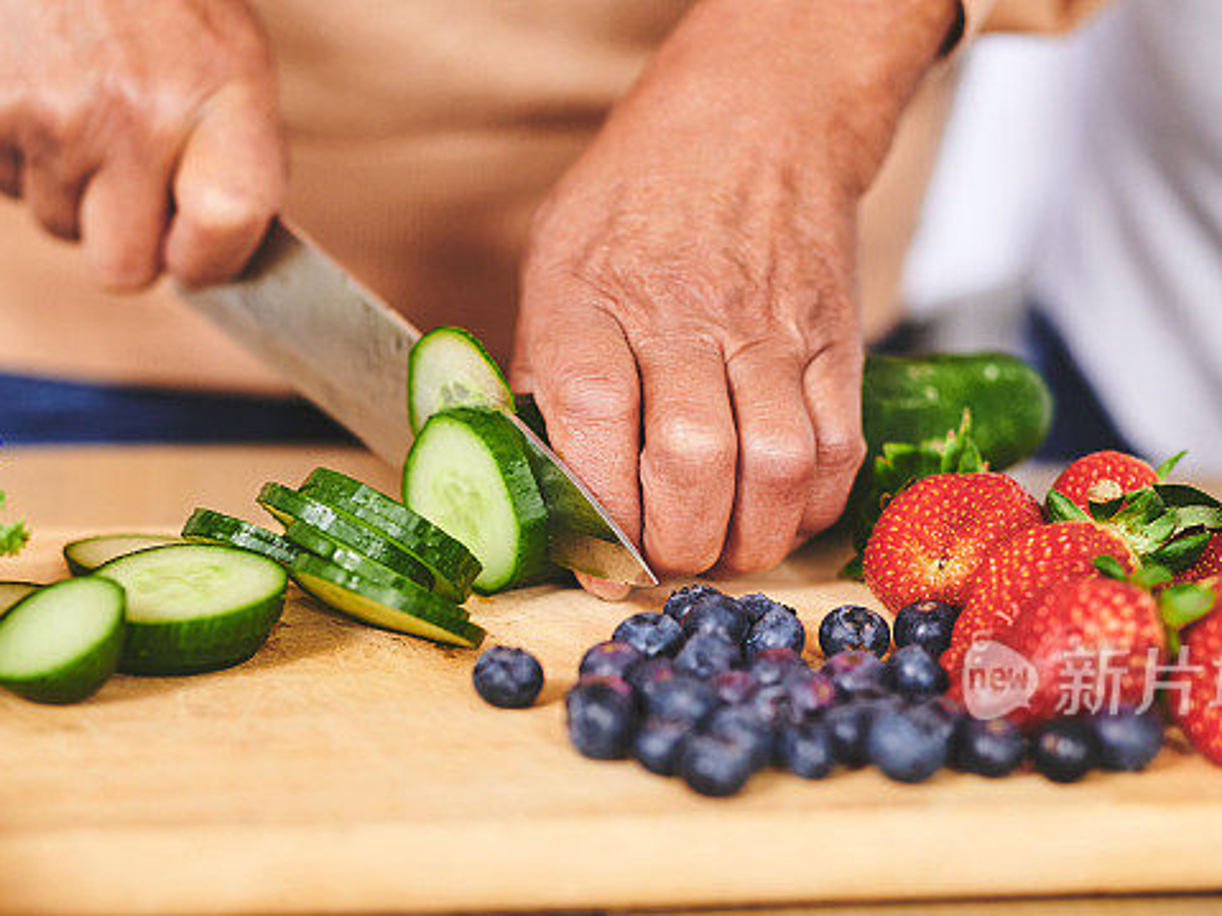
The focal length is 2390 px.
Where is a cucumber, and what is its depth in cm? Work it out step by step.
Pixel: (952, 394)
Edges: (863, 394), (1052, 412)
Size in pixels = sqrt((1052 - 863)^2 + (412 - 394)^2) = 190 px
Physical size ≈ 5.4 cm
Distance = focal length * physical size / size in pixels = 2390 * 5.4 / 190 = 67.9 cm
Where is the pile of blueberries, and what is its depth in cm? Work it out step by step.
Pixel: (794, 708)
Edges: (478, 667), (1162, 733)
Size in pixels = sqrt((1162 - 478)^2 + (733 - 667)^2) = 687 px
Physical size ≈ 14.0 cm
Distance = focal length * physical size / size in pixels = 2390 * 14.0 / 687 = 48.7 cm
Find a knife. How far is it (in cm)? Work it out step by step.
Pixel: (376, 381)
Edges: (243, 274), (651, 580)
Size in pixels = sqrt((651 - 243)^2 + (580 - 274)^2) = 510 px
Physical size ≈ 12.9 cm
Distance = focal length * physical size / size in pixels = 2390 * 12.9 / 510 = 60.5 cm
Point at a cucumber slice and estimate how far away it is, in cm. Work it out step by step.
Pixel: (386, 603)
Edges: (292, 567), (483, 636)
Size in pixels = sqrt((483 - 292)^2 + (636 - 567)^2) = 203 px
Physical size ≈ 4.5 cm
Distance = focal length * physical size / size in pixels = 2390 * 4.5 / 203 = 53.0 cm
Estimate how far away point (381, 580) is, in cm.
53.6
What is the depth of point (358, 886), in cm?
45.8
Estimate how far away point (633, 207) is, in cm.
61.5
